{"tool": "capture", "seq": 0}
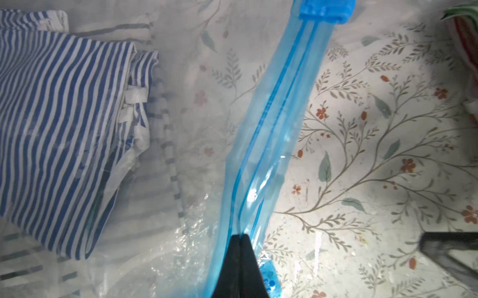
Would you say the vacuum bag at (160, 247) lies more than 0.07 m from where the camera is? yes
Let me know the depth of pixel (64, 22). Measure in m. 0.206 m
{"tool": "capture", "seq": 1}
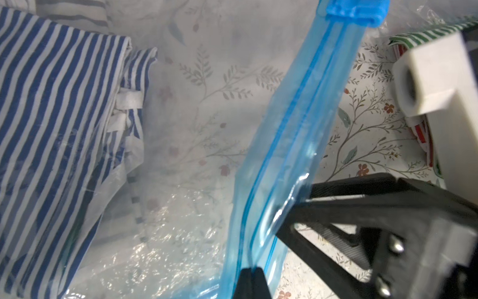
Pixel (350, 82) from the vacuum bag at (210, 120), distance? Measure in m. 0.185 m
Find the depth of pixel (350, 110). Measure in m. 0.259 m
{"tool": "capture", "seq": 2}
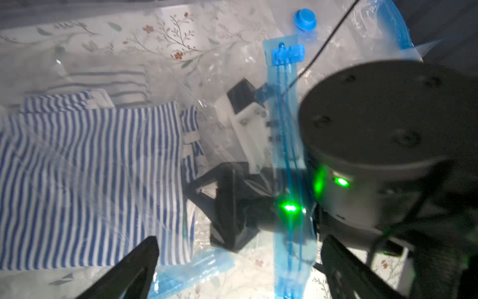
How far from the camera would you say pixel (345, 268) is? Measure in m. 0.075 m
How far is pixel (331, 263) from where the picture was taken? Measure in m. 0.086 m
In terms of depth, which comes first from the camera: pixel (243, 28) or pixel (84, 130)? pixel (84, 130)
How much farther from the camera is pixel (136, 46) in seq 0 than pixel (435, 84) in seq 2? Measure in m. 0.148 m
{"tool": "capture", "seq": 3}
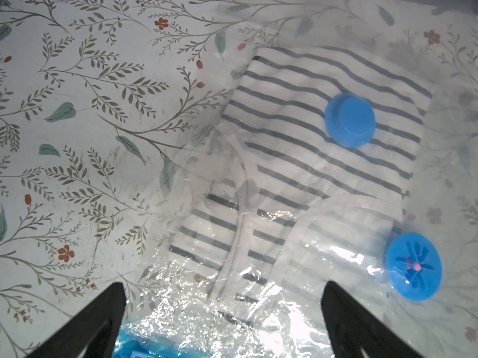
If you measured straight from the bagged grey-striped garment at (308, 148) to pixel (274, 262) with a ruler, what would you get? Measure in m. 0.112 m
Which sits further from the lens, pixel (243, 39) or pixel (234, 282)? pixel (243, 39)
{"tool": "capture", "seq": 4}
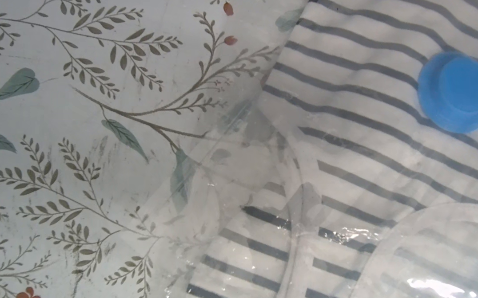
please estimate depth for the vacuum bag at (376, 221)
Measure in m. 0.184 m
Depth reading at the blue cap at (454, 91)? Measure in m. 0.191 m
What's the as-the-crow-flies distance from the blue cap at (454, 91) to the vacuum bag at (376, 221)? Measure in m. 0.098 m
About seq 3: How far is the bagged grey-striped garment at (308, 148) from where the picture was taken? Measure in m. 0.214 m
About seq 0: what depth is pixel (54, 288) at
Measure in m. 0.176 m
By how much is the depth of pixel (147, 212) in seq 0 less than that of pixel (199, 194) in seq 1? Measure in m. 0.033 m
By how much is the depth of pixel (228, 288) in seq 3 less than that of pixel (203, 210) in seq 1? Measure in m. 0.028 m
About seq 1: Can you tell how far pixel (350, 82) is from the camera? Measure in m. 0.266 m
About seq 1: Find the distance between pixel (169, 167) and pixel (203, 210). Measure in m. 0.055 m
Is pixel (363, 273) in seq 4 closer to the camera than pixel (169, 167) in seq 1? yes
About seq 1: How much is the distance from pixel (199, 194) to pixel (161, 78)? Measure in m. 0.126 m
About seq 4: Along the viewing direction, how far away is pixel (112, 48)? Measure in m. 0.232 m
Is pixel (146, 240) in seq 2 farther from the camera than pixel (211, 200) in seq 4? no
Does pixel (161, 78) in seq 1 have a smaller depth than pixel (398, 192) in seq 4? no
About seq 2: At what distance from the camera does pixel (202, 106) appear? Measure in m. 0.296 m
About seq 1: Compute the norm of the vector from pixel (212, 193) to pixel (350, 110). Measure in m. 0.196 m
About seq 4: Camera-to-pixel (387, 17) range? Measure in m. 0.221 m
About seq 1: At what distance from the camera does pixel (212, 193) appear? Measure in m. 0.218 m
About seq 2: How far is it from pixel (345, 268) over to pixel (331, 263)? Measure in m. 0.012 m
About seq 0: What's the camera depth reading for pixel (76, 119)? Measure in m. 0.179 m
